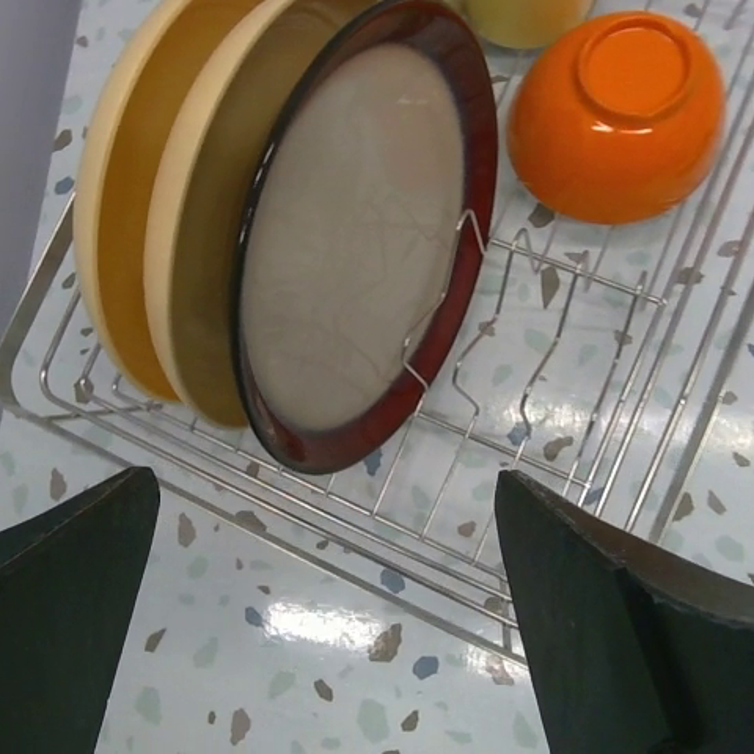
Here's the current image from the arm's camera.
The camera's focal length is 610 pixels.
In order to be centred horizontally, the orange bowl at column 619, row 106 would have to be shifted to the left.
From the dish rack at column 580, row 380, the jaws are off to the left as seen in the photo.
In image terms, the vertical direction the dish rack at column 580, row 380 must move to reach the orange bowl at column 619, row 106 is up.
